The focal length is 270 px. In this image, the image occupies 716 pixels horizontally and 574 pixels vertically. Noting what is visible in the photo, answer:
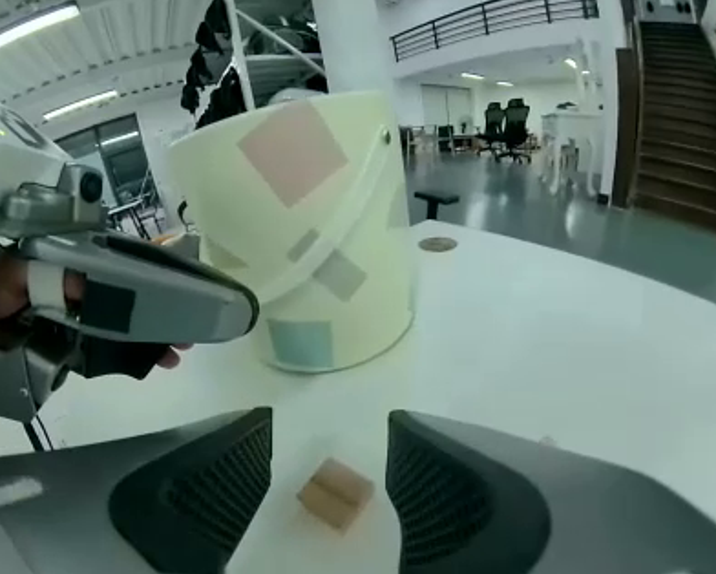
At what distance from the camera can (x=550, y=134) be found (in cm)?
220.0

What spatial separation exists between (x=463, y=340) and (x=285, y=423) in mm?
155

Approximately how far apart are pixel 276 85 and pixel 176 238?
151.6cm

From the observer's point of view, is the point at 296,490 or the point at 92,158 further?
the point at 92,158

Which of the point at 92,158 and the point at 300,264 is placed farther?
the point at 92,158

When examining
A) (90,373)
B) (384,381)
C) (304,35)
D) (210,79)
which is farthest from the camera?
(210,79)

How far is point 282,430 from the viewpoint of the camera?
0.558ft

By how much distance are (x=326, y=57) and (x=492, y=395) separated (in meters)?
1.59

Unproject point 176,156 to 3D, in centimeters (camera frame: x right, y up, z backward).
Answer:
(-10.9, 7.9, -13.6)

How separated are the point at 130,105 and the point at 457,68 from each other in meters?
6.22

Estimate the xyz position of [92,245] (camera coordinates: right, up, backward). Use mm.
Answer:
(-117, 17, -90)

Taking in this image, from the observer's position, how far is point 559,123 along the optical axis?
193.5 cm

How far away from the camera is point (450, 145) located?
5.16m

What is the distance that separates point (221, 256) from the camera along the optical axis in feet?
0.54

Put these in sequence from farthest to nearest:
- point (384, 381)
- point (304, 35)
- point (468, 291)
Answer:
point (304, 35), point (468, 291), point (384, 381)

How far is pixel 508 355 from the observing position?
8.08 inches

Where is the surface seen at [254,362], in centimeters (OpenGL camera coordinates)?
(-9.1, -6.8, -23.1)

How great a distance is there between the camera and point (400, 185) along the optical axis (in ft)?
0.59

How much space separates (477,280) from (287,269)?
0.763 feet

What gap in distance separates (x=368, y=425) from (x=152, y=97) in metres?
5.42

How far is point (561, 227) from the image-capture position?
1662 mm

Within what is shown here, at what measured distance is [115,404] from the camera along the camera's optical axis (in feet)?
0.61

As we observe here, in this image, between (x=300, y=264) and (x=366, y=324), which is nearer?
(x=300, y=264)
